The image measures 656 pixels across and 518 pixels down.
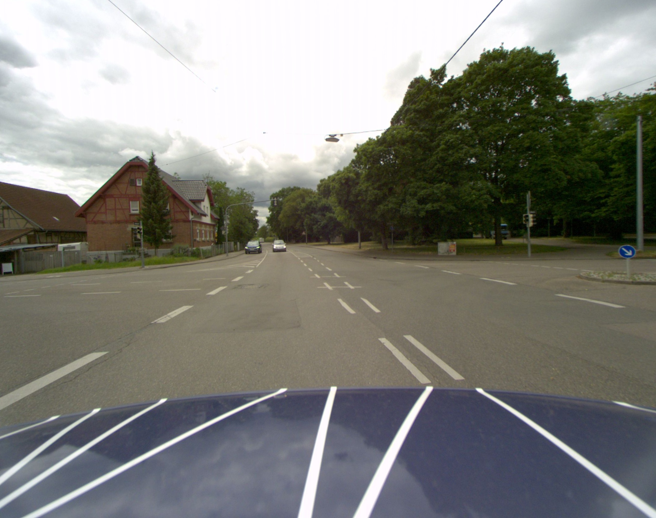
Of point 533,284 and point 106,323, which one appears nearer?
point 106,323

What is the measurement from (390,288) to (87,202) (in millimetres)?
32542

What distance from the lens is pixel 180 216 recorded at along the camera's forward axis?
3015cm

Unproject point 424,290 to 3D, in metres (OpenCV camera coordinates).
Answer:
(3.10, 1.00, 9.06)

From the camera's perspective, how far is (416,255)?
80.9ft

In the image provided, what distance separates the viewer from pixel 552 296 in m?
7.94

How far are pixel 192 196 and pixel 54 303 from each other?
25831 mm

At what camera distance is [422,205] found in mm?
22102

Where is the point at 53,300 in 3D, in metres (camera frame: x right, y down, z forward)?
(-9.42, 1.40, 10.08)

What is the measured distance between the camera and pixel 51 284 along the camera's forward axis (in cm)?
1546

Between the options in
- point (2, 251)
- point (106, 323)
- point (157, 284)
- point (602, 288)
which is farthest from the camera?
point (2, 251)

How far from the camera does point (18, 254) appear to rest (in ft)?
95.5

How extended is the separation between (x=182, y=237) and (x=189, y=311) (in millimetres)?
26338

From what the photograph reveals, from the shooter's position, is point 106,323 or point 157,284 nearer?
point 106,323

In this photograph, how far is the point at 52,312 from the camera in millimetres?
8093

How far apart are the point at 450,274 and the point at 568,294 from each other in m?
5.15

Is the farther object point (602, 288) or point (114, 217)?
point (114, 217)

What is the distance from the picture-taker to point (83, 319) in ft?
23.0

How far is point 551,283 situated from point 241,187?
163 ft

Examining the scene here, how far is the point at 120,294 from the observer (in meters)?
10.6

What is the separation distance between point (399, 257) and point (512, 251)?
914cm

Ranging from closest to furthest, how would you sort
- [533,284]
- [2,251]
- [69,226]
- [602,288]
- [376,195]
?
[602,288], [533,284], [376,195], [2,251], [69,226]

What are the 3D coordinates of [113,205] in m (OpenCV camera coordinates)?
(-21.75, -5.45, 29.13)
